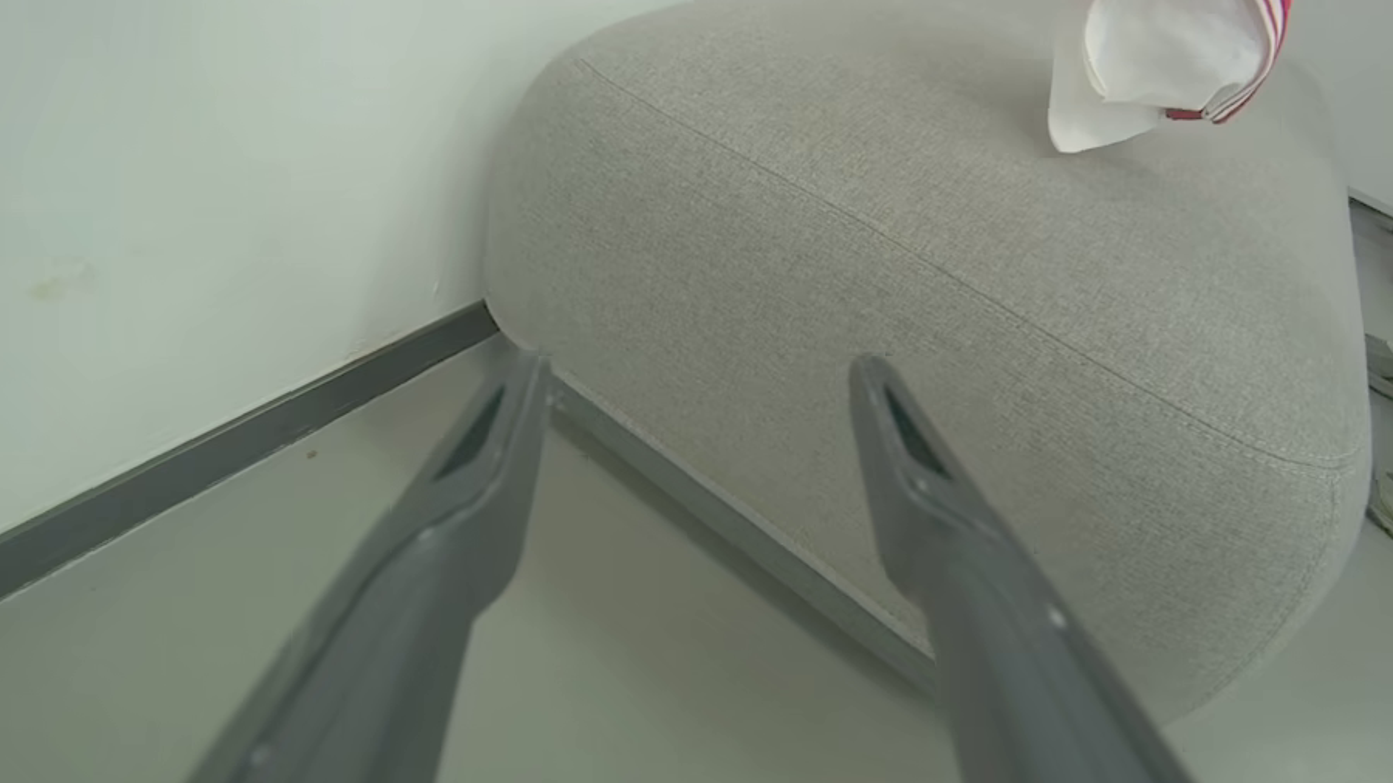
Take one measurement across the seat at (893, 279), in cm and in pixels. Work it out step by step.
Real size: about 52.8 cm
Opposite edges: (518, 107), (1367, 496)
Apparent size = sqrt((1367 - 518)^2 + (496 - 107)^2) = 934 px
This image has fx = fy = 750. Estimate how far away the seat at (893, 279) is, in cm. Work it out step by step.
Distance = focal length * real size / apparent size = 750 * 52.8 / 934 = 42.4 cm
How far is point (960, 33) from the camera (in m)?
0.588
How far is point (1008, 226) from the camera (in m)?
0.406
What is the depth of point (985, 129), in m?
0.468
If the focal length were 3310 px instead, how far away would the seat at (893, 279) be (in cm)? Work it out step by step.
Distance = focal length * real size / apparent size = 3310 * 52.8 / 934 = 187.1 cm
